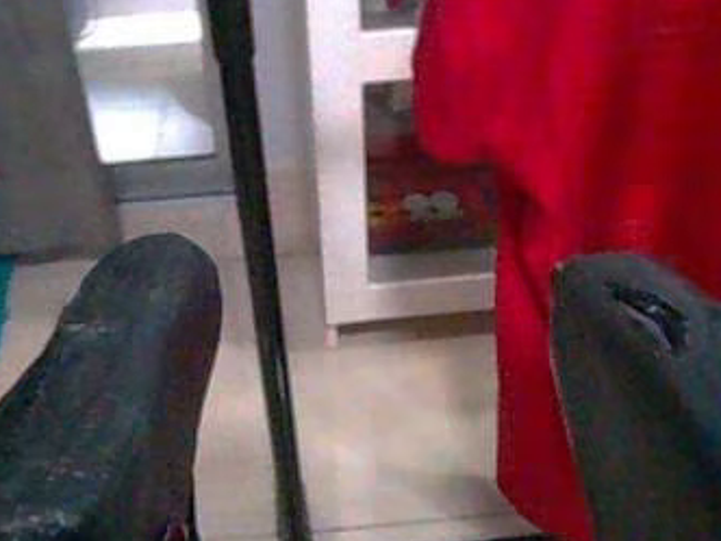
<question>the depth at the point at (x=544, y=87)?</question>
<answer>~0.615 metres</answer>
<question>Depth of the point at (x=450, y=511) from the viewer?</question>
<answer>~1.012 metres</answer>
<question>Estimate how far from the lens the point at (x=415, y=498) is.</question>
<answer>~1.031 metres</answer>
